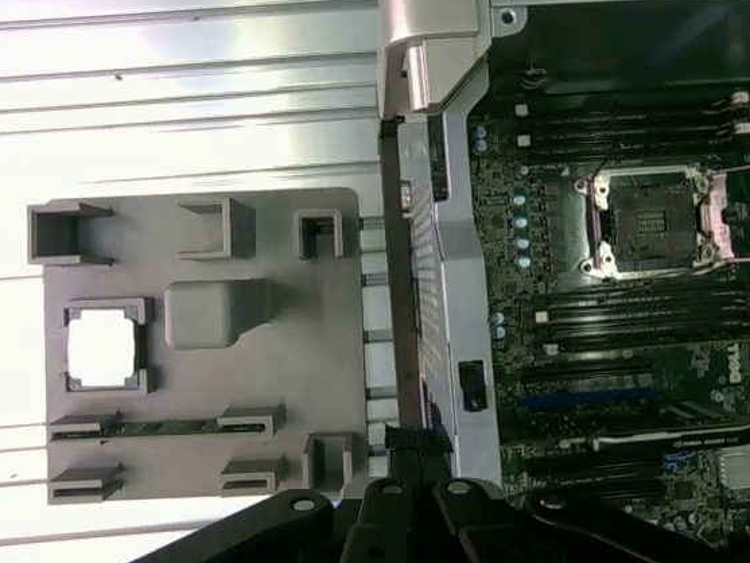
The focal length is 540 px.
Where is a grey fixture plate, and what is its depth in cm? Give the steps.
Pixel: (299, 362)
Endpoints: (48, 351), (363, 338)
Span in the image = sqrt((363 - 48)^2 + (351 - 338)^2) = 315 px
Physical span: about 21.6 cm
Distance = focal length * physical span / span in the image = 540 * 21.6 / 315 = 37.0 cm
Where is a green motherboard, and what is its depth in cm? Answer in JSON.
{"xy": [646, 220], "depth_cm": 36.1}
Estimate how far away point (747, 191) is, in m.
0.365
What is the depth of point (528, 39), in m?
0.264
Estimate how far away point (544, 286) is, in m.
0.360
